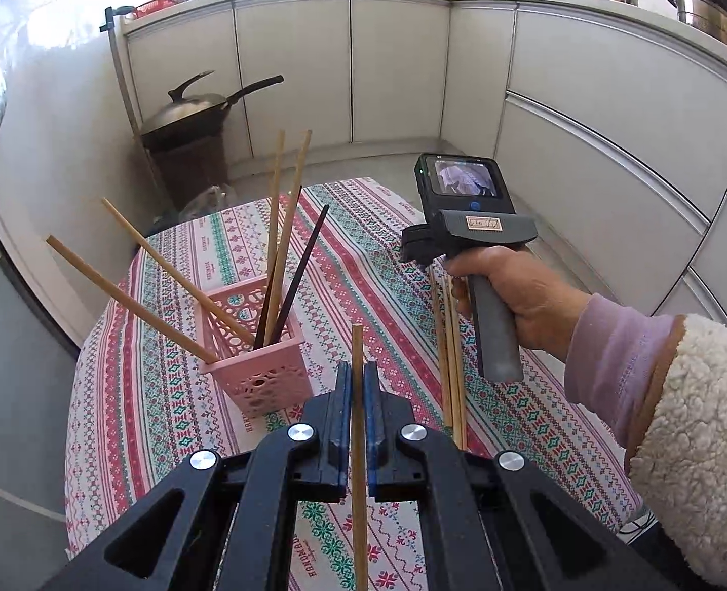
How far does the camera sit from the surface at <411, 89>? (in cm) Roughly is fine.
107
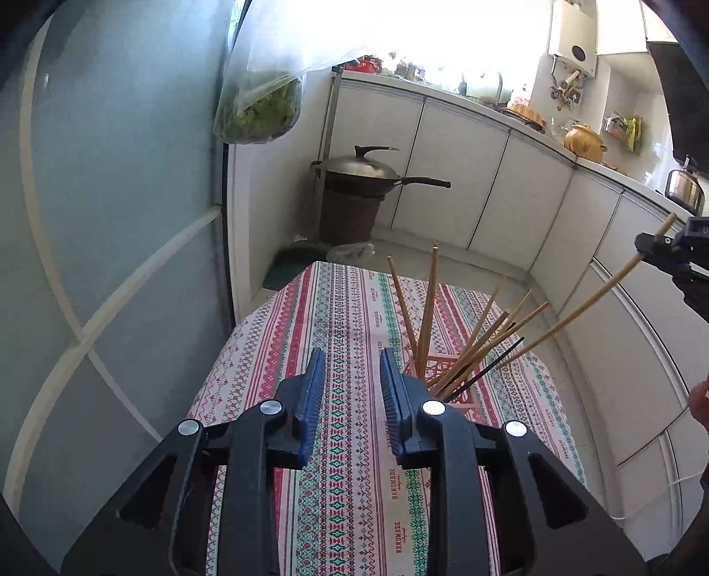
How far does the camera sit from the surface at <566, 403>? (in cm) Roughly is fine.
70
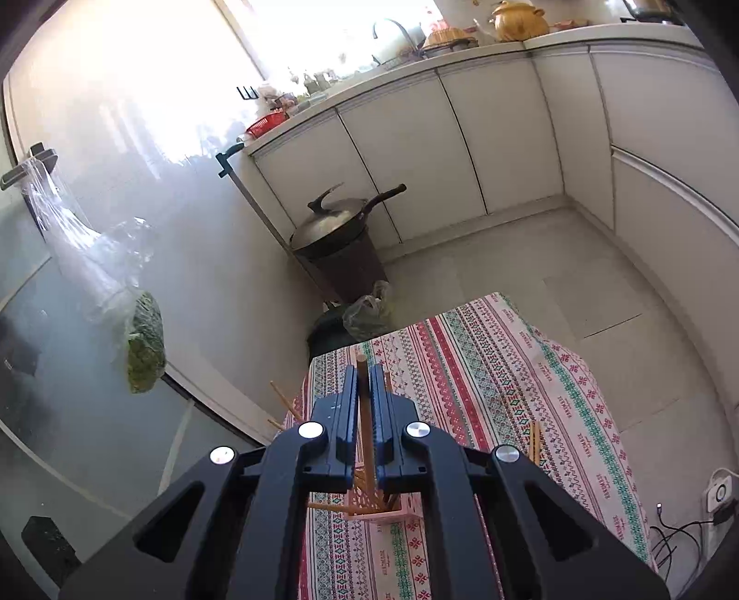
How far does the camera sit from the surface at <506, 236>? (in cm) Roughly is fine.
112
